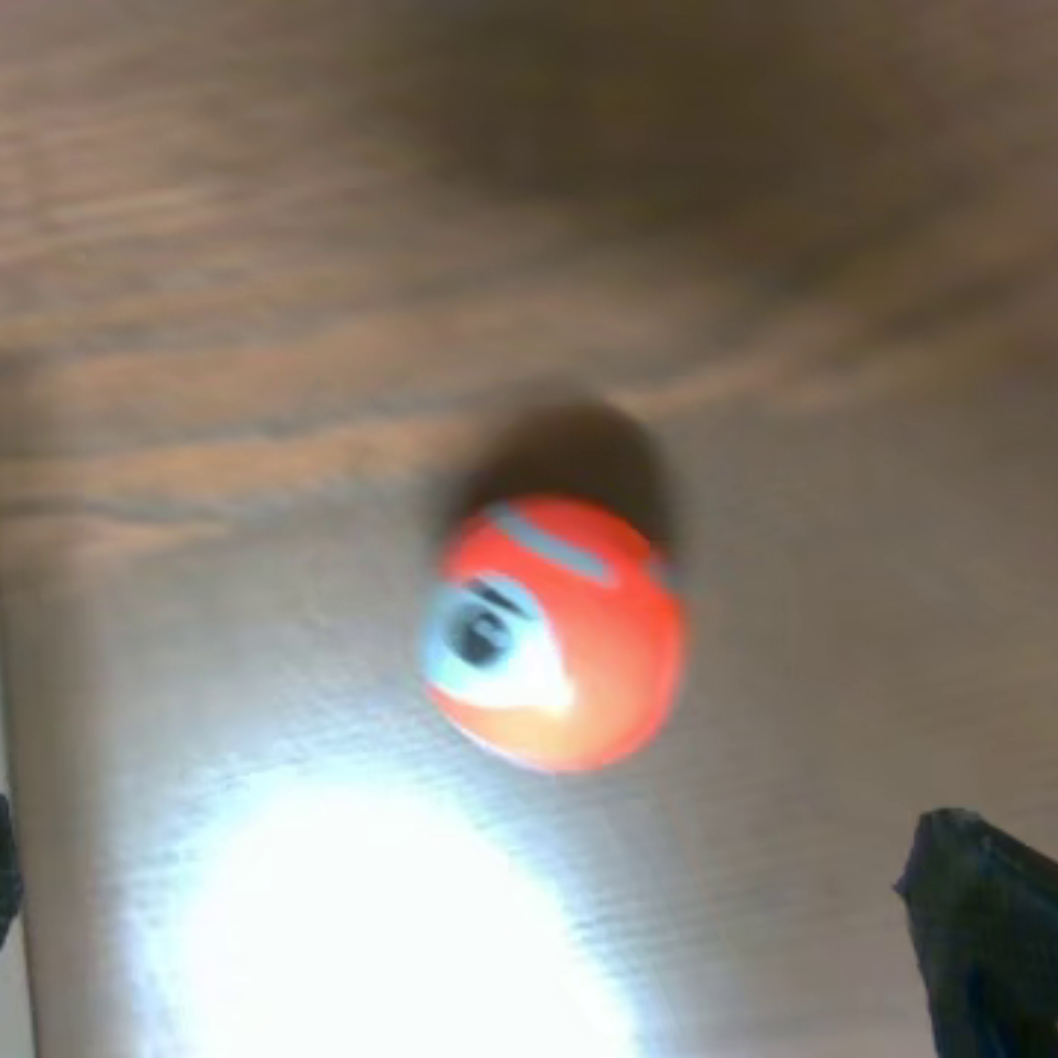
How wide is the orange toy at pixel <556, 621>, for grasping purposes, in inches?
About 2.1 in.

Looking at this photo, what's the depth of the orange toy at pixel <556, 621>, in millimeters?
About 189 mm.

